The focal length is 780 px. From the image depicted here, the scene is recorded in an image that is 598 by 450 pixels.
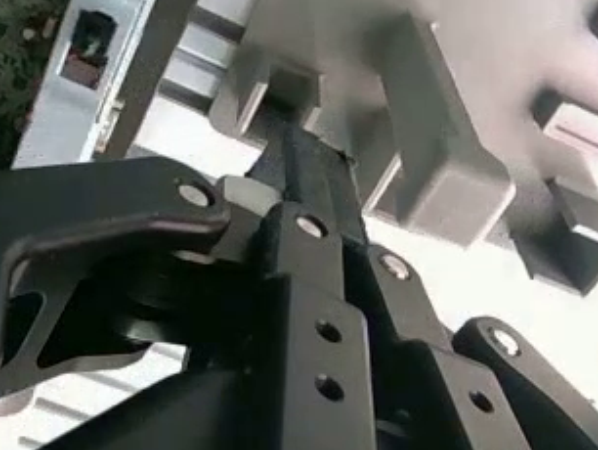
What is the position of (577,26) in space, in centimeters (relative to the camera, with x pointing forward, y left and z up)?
(35.2, -12.4, 8.9)

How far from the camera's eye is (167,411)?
0.082 metres

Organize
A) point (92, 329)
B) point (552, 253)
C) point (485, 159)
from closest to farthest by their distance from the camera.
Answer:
point (92, 329), point (485, 159), point (552, 253)

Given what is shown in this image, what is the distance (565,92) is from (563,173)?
4.4 cm

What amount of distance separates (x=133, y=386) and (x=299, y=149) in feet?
1.150

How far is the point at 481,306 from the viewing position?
0.449 m

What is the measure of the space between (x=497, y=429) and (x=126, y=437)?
45 mm

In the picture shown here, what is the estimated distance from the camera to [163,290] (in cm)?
11.3

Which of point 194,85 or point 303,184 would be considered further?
point 194,85

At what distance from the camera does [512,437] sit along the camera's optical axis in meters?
0.095

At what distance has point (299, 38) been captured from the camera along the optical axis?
354mm

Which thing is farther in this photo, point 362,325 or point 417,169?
point 417,169

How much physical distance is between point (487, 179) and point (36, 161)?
0.131m

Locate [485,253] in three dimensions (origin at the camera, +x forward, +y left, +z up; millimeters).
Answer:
(428, -101, -15)

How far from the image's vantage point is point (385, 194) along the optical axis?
37.4 cm

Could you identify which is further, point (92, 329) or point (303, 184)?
point (303, 184)

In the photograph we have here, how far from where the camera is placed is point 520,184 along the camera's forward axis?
39.7 cm

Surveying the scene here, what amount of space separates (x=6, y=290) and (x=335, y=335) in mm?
41

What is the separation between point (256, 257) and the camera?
4.69 inches

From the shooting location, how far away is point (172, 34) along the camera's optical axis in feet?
1.117

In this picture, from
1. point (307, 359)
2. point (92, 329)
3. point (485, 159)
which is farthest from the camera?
point (485, 159)

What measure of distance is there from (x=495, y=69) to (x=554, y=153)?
5.6cm

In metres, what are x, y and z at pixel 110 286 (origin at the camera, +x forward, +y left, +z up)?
(0.110, 0.027, -0.009)
